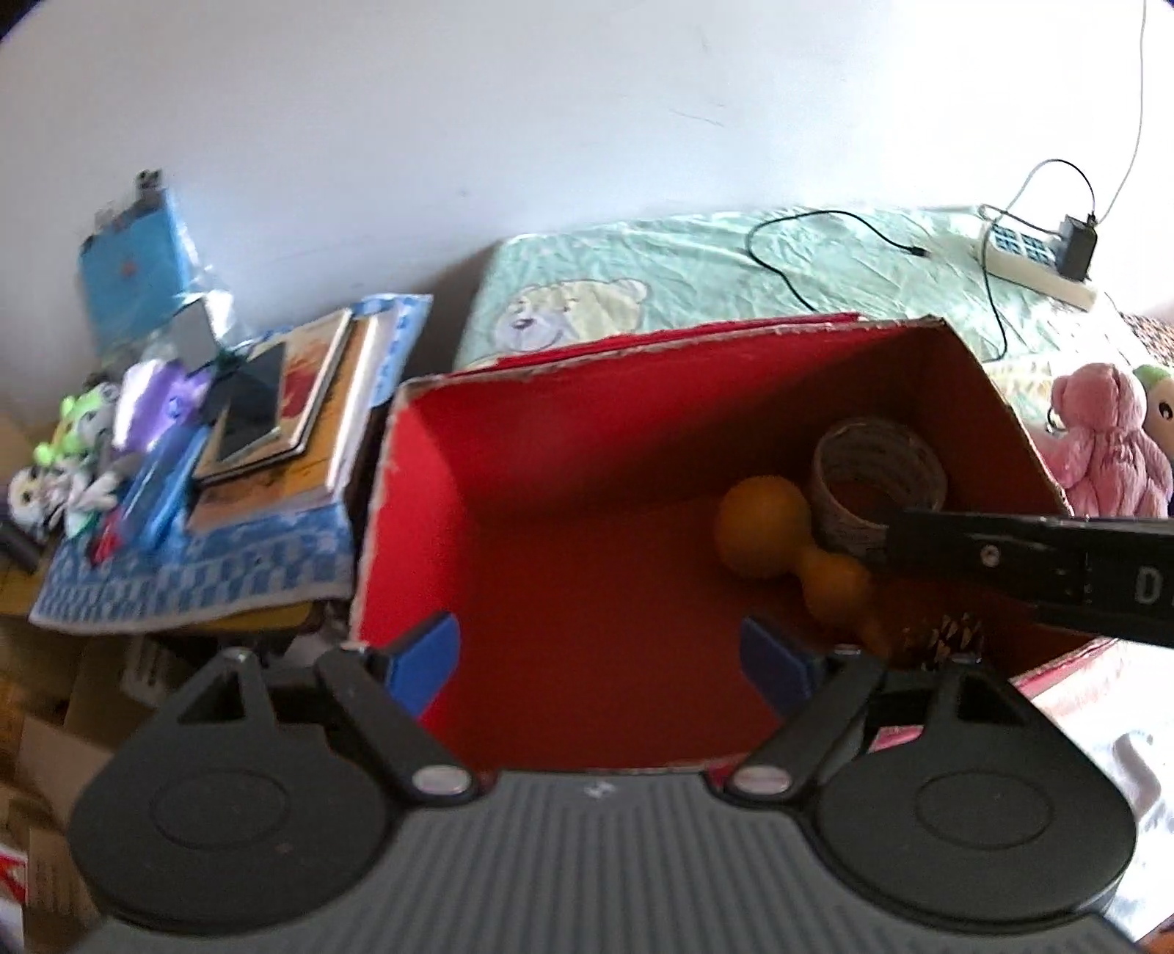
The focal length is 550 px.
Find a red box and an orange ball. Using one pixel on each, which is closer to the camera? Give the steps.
Red box: pixel (544, 501), depth: about 33.1 cm
Orange ball: pixel (764, 514), depth: about 27.3 cm
Depths: 27.3 < 33.1
Closer: orange ball
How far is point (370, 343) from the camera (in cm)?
51.7
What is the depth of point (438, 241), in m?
0.600
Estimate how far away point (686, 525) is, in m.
0.328
